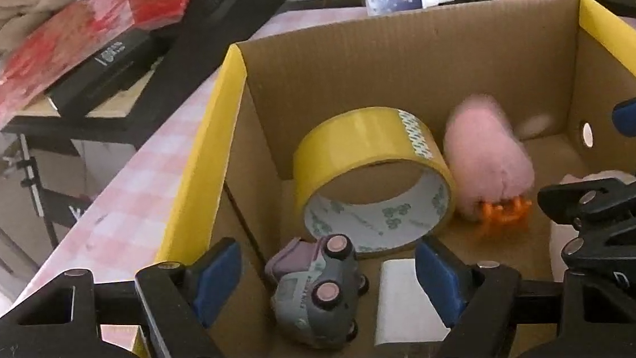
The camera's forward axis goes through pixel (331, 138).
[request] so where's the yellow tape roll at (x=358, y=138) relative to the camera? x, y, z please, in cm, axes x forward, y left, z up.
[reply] (21.7, -1.4, 0.2)
